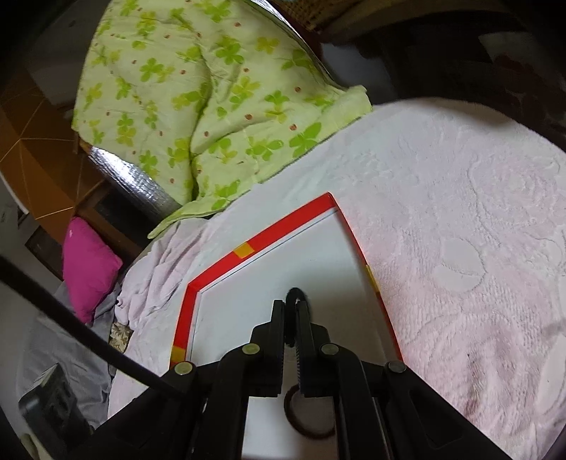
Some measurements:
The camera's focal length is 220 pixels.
Which of the spot at [311, 188] and the tray at [283, 228] is at the front, depth-wise?
The tray at [283, 228].
depth from camera for the pale pink textured cloth at [460, 247]
14.1 centimetres.
distance from camera to the spot at [134, 284]?
54.4 centimetres.
What is the depth value of the spot at [186, 312]?
30.4 centimetres.
Checking: how far is the spot at [203, 155] from my camera right now?
66.3 centimetres.
